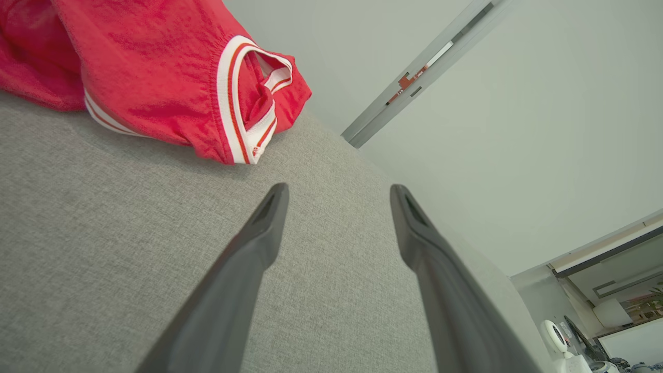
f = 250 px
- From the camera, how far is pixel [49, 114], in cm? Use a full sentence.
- From where the picture was taken, pixel [49, 114] is about 16.3 cm away.
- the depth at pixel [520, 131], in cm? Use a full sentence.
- The estimated depth of pixel [520, 131] from the camera is 72.8 cm.
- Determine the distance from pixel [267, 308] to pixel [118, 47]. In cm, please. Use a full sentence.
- As the crow flies, pixel [267, 308] to pixel [118, 47] is 20.7 cm.
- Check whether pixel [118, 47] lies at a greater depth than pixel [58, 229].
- yes
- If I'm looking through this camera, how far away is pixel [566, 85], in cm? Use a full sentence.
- Pixel [566, 85] appears at a camera distance of 64.1 cm.
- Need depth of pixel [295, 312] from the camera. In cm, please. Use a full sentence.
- Pixel [295, 312] appears at a camera distance of 19.9 cm.
